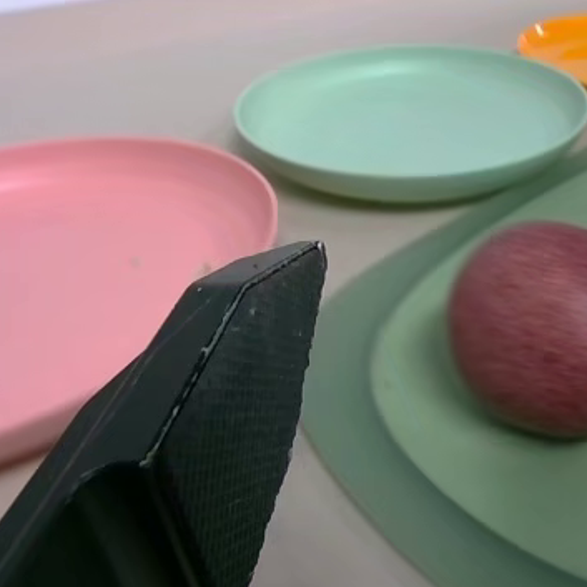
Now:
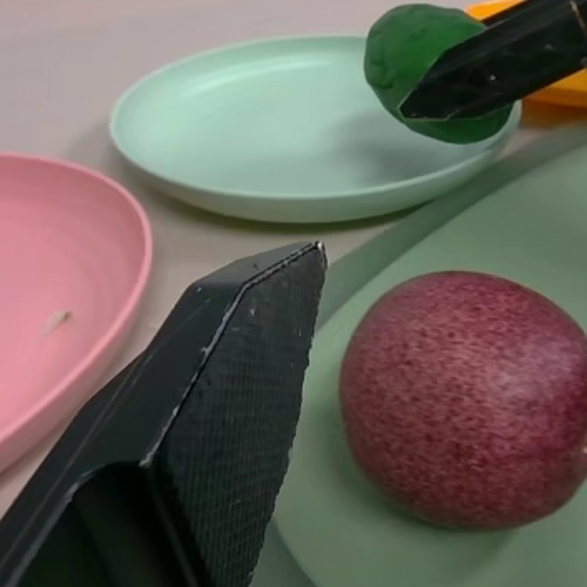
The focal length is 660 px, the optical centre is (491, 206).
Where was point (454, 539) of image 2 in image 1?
[540, 450]
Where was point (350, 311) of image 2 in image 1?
[444, 272]
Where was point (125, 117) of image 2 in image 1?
[247, 109]
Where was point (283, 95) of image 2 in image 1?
[376, 96]
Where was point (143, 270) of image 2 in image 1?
[273, 228]
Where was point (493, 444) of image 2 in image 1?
[579, 354]
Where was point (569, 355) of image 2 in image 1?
out of view
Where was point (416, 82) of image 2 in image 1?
moved
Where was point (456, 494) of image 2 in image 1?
[549, 394]
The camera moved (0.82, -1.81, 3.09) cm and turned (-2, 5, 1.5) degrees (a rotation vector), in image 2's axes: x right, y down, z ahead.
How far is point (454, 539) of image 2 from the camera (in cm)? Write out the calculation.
Match in image 1: (540, 450)
Lens distortion: small
Without the rotation = (540, 450) rotated by (2, -5, -1.5) degrees = (488, 423)
Disparity in y = 423 − 539 = -116 px
Pixels from centre = 423 − 206 = 217 px
Depth = (focal length × move down − pixels from centre × move ahead) / disparity = (660 × (-1.81) − 217 × 3.09) / (-116) = (-1194.6 − 670.53) / (-116) = -1865.13 / (-116) = 16.1 cm
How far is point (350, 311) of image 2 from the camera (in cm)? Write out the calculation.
Match in image 1: (444, 272)
Lens distortion: small
Without the rotation = (444, 272) rotated by (2, -5, -1.5) degrees = (387, 251)
Disparity in y = 251 − 311 = -60 px
Pixels from centre = 251 − 206 = 45 px
Depth = (focal length × move down − pixels from centre × move ahead) / disparity = (660 × (-1.81) − 45 × 3.09) / (-60) = (-1194.6 − 139.05) / (-60) = -1333.65 / (-60) = 22.2 cm
